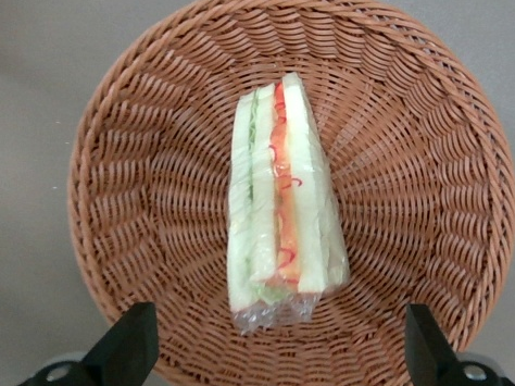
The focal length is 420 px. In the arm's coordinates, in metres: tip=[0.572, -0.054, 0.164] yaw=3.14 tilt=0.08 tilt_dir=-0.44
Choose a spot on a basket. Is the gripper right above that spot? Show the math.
Basket: at (415, 145)
Going straight down, the gripper lands at: (296, 272)
Offset right in the image ≈ 0.075 m
Offset up in the image ≈ 0.053 m
Image right, in the arm's axes = (cos(yaw), sin(yaw)) = (cos(3.14), sin(3.14)) = (-1.000, 0.002)
Image up, in the arm's axes = (-sin(yaw), cos(yaw)) = (-0.002, -1.000)
Move = offset right × image right + offset up × image up = 0.075 × (-1.000, 0.002) + 0.053 × (-0.002, -1.000) = (-0.075, -0.053) m
Goal = tip + move = (0.572, -0.054) + (-0.075, -0.053) = (0.497, -0.107) m
Length of the move = √((-0.075)² + (-0.053)²) = 0.092 m
Lined up (within 0.02 m)? 0.092 ≥ 0.02, so no
